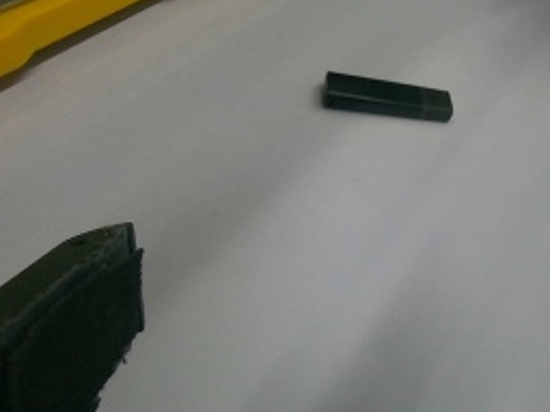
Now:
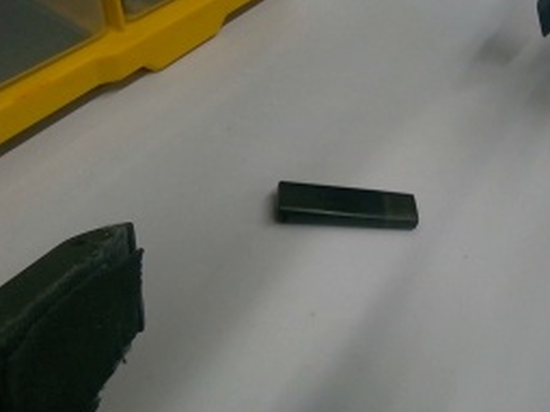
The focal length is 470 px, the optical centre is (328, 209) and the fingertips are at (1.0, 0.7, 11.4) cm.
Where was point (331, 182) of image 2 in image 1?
[374, 75]
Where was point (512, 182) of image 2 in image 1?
[540, 92]
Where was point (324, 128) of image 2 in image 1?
[366, 37]
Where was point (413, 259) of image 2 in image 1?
[446, 151]
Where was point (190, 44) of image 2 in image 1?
out of view
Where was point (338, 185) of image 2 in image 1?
[381, 79]
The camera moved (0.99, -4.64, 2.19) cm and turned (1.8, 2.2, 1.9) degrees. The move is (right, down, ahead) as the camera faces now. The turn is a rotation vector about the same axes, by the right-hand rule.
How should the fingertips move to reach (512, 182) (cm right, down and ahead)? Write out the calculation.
Match in image 1: (540, 92)
Lens distortion: small
With the camera's turn undone = (540, 92) rotated by (-1.8, -2.2, -1.9) degrees = (514, 103)
Disparity in y = 103 - 182 = -79 px
Pixels from centre = 103 - 209 = -106 px
Depth = (focal length * move down - pixels from centre * move ahead) / disparity = (470 * (-4.64) - (-106) * 2.19) / (-79) = (-2180.8 - (-232.14)) / (-79) = -1948.66 / (-79) = 24.7 cm
Right of the camera = (x - centre x) * depth / focal length = (512 - 328) * 24.7 / 470 = 9.7 cm
Down from the camera = (y - centre y) * depth / focal length = (182 - 209) * 24.7 / 470 = -1.4 cm
From the fingertips = (right, down, depth) - fingertips = (9.7, -1.4, 24.7) - (1.0, 0.7, 11.4) = (8.7, -2.1, 13.3) cm
Between the fingers? no
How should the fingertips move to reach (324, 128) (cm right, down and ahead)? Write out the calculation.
Match in image 1: (366, 37)
Lens distortion: small
With the camera's turn undone = (366, 37) rotated by (-1.8, -2.2, -1.9) degrees = (342, 53)
Disparity in y = 53 - 128 = -75 px
Pixels from centre = 53 - 209 = -156 px
Depth = (focal length * move down - pixels from centre * move ahead) / disparity = (470 * (-4.64) - (-156) * 2.19) / (-75) = (-2180.8 - (-341.64)) / (-75) = -1839.16 / (-75) = 24.5 cm
Right of the camera = (x - centre x) * depth / focal length = (324 - 328) * 24.5 / 470 = -0.2 cm
Down from the camera = (y - centre y) * depth / focal length = (128 - 209) * 24.5 / 470 = -4.2 cm
From the fingertips = (right, down, depth) - fingertips = (-0.2, -4.2, 24.5) - (1.0, 0.7, 11.4) = (-1.2, -4.9, 13.1) cm
Between the fingers? no
